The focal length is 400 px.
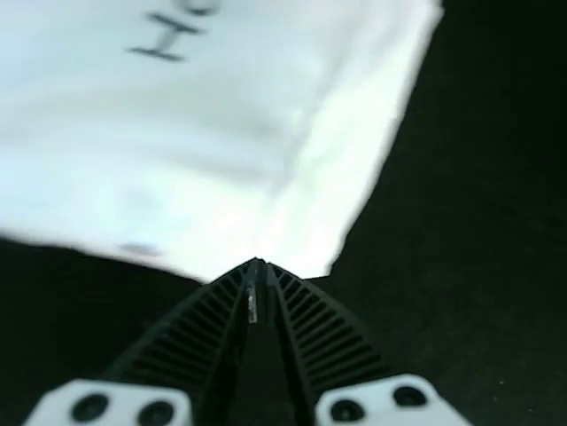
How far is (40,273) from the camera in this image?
184 millimetres

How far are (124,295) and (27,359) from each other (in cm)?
6.1

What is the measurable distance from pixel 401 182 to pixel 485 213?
1.61 inches

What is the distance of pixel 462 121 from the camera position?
17.0cm

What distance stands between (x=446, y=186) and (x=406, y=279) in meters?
0.05

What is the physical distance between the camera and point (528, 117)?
170 mm

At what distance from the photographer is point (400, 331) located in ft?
0.63

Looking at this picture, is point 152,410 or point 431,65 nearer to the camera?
point 152,410

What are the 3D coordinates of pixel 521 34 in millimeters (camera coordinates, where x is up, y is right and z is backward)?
(73, 92, -163)

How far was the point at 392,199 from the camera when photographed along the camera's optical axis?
0.18 meters

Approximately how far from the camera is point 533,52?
0.16m

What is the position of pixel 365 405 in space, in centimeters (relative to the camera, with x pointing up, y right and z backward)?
(-3.7, 1.3, -7.7)

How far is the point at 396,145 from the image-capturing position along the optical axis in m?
0.17

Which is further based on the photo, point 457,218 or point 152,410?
point 457,218

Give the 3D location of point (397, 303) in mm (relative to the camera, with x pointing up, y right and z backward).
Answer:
(-42, 48, -189)

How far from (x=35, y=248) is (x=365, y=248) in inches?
5.86

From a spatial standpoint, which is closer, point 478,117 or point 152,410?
point 152,410

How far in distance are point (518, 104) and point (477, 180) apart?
0.115ft

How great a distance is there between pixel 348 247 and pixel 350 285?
1.9 cm

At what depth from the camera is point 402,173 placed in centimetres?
17.4

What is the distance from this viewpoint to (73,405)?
0.07 m
